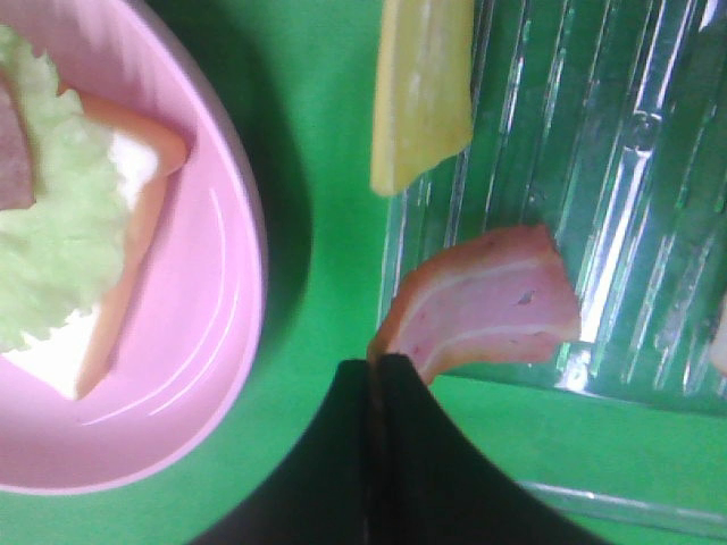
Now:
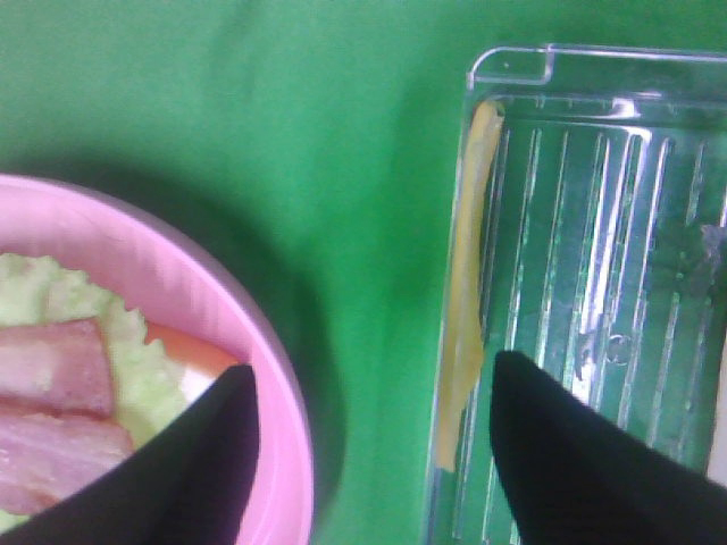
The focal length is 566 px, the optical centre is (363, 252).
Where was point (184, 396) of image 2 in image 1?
[115, 167]
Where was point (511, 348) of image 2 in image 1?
[507, 130]
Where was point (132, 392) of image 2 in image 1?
[53, 157]
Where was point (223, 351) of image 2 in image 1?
[165, 127]
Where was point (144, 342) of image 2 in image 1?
[57, 93]
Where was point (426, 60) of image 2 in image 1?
out of view
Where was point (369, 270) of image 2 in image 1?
[336, 27]
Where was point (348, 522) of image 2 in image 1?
[313, 332]
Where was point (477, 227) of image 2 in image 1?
out of view
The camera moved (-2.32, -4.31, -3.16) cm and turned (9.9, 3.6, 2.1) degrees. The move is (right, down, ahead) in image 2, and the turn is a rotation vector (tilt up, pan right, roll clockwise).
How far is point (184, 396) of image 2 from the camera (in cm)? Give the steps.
Match in image 1: (115, 167)
Lens distortion: small
Without the rotation = (115, 167) rotated by (-9.9, -3.6, -2.1) degrees = (73, 274)
Disparity in y = 274 - 396 = -122 px
Pixels from centre = 274 - 252 = 22 px
Depth = (focal length * move down - pixels from centre * move ahead) / disparity = (566 * (-4.31) - 22 * (-3.16)) / (-122) = (-2439.46 - (-69.52)) / (-122) = -2369.94 / (-122) = 19.4 cm
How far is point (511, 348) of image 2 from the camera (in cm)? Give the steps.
Match in image 1: (507, 130)
Lens distortion: small
Without the rotation = (507, 130) rotated by (-9.9, -3.6, -2.1) degrees = (464, 226)
Disparity in y = 226 - 348 = -122 px
Pixels from centre = 226 - 252 = -26 px
Depth = (focal length * move down - pixels from centre * move ahead) / disparity = (566 * (-4.31) - (-26) * (-3.16)) / (-122) = (-2439.46 - 82.16) / (-122) = -2521.62 / (-122) = 20.7 cm
